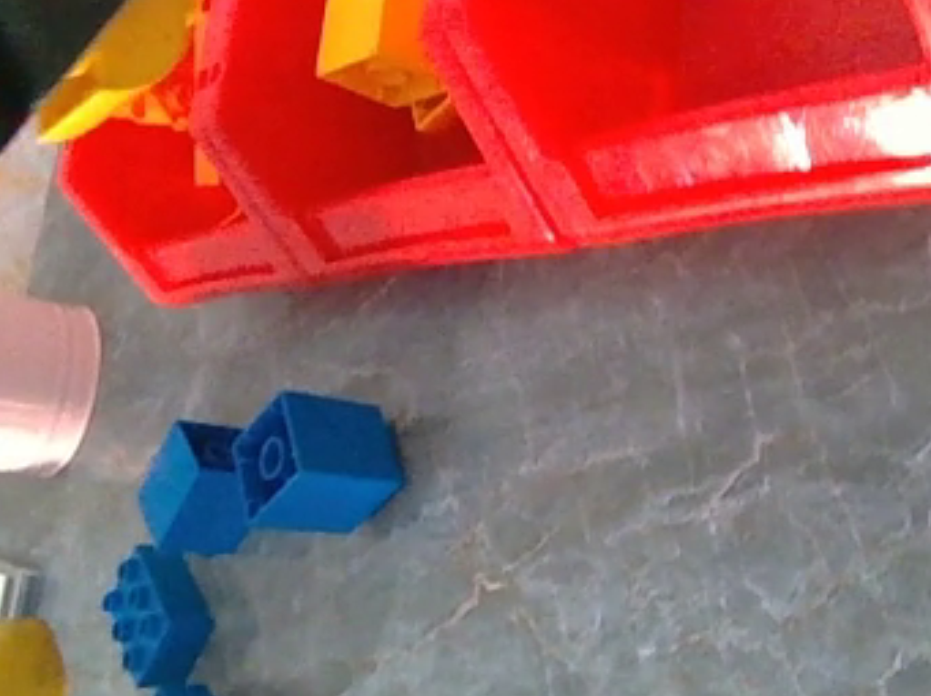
If you faced the camera, which of your ears, left or right, would be nearer to the smaller blue brick at [159, 610]? Return JSON. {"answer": "right"}
Does a leftward nudge carry the smaller blue brick at [159, 610] toward the centre or away from the centre of the image? Return JSON. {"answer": "away from the centre"}
